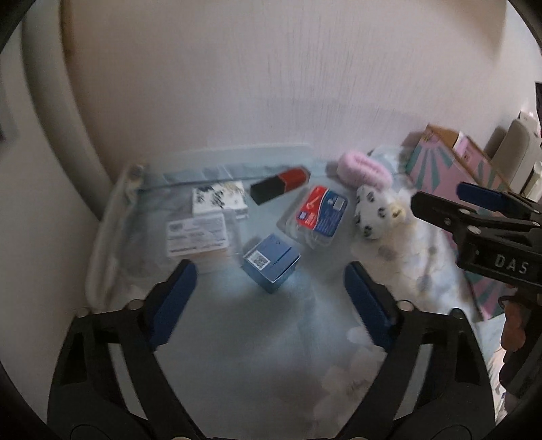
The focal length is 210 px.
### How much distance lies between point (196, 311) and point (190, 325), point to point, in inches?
0.7 in

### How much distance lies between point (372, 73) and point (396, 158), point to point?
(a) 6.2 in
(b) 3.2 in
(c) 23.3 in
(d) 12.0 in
(a)

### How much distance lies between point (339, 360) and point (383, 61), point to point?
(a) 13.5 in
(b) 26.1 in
(a)

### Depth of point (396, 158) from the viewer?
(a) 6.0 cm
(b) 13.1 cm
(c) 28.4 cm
(c)

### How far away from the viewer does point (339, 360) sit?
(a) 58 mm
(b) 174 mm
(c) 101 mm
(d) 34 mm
(b)

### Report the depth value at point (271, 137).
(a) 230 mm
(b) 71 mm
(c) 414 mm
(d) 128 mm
(a)

